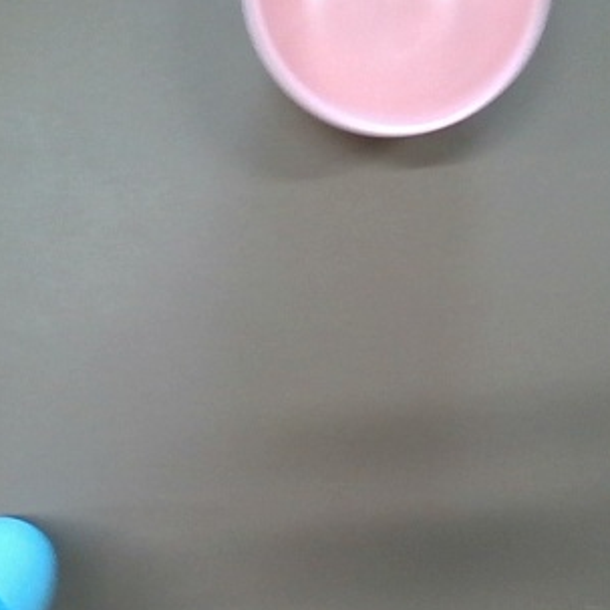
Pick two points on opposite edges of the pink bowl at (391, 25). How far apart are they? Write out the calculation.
True size ≈ 13.2 cm
Edges: (248, 28), (542, 28)
Apparent size = 542 - 248 = 294 px
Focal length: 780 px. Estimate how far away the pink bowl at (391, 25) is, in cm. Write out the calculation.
Distance = focal length · true size / apparent size = 780 · 13.2 / 294 = 35.0 cm
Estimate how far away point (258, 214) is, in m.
0.41
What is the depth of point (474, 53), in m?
0.38
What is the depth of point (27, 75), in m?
0.40
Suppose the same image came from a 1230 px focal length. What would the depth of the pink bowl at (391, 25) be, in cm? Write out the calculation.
Distance = focal length · true size / apparent size = 1230 · 13.2 / 294 = 55.2 cm
